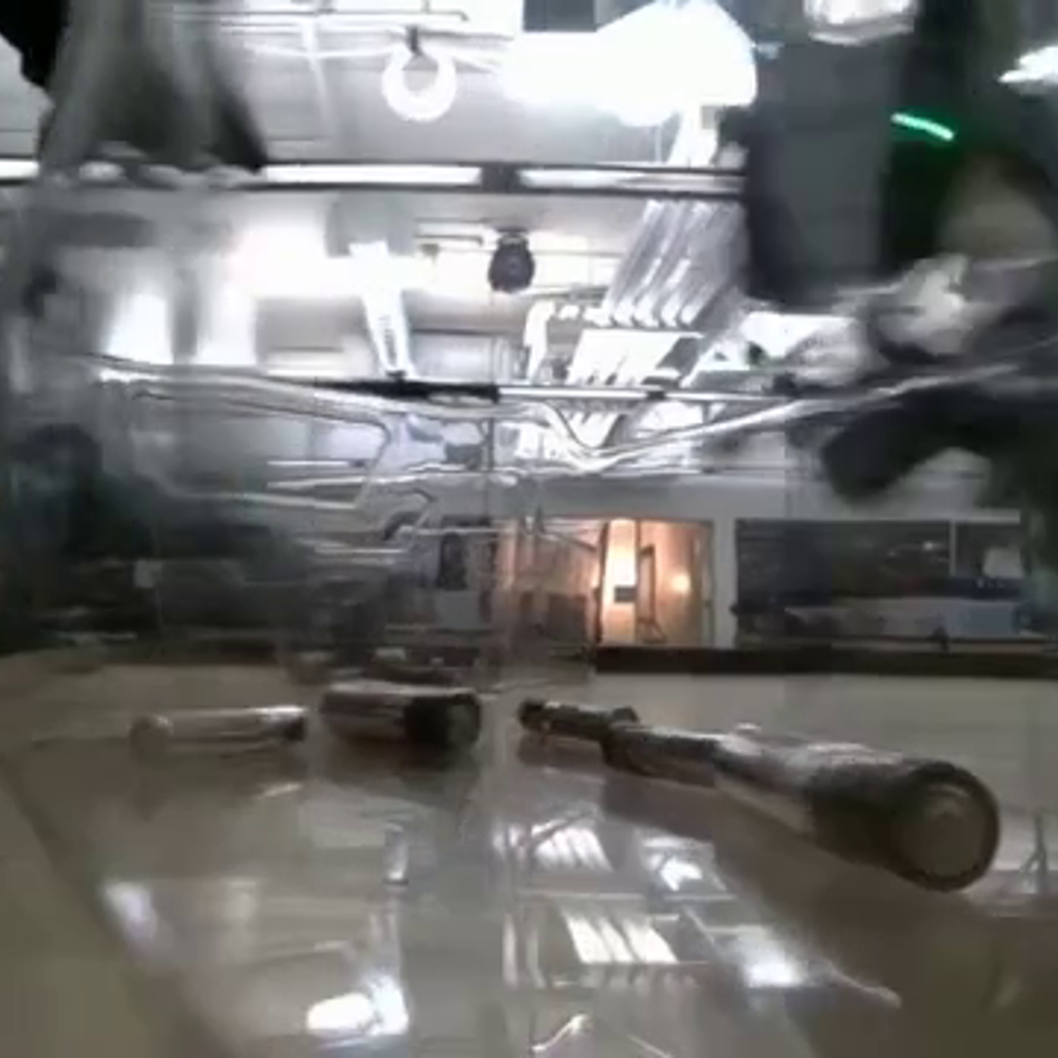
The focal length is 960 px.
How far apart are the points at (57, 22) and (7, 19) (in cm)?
2.3
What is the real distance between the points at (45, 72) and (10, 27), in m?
0.027
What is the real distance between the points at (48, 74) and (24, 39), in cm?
3.0
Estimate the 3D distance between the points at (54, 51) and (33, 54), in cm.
2.5
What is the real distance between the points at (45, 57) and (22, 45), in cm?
1.1
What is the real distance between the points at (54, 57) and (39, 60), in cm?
2.4
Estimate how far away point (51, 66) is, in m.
0.467
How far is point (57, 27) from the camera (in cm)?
45.3
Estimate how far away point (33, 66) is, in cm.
45.4
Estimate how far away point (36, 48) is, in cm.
44.1
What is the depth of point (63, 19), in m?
0.436
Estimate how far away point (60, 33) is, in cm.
46.0
